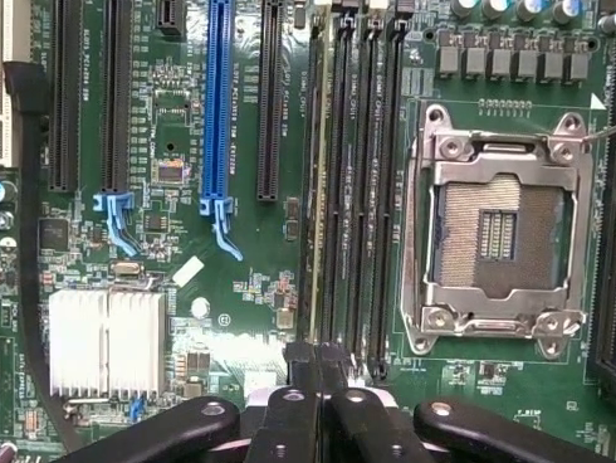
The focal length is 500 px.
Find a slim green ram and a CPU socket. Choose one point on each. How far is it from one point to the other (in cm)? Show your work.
Slim green ram: at (322, 188), depth: about 20.2 cm
CPU socket: at (502, 223), depth: about 20.4 cm
Offset across the image: about 7.6 cm
Depth offset = 20.4 - 20.2 = 0.2 cm
Straight-line distance = sqrt(offset across the image^2 + depth offset^2) = sqrt(7.6^2 + 0.2^2) = 7.6 cm
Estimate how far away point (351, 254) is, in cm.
20.3
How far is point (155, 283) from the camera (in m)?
0.20
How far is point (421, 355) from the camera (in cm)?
20.9
